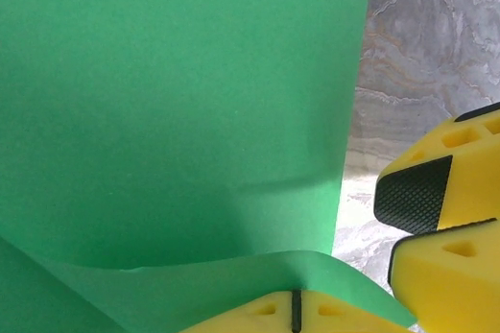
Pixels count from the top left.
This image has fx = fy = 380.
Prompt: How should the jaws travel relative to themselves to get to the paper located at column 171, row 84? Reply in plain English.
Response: I can touch the paper located at column 171, row 84 with my fingertips by moving 2.7 cm to the left, 5.4 cm up and 1.1 cm forward.

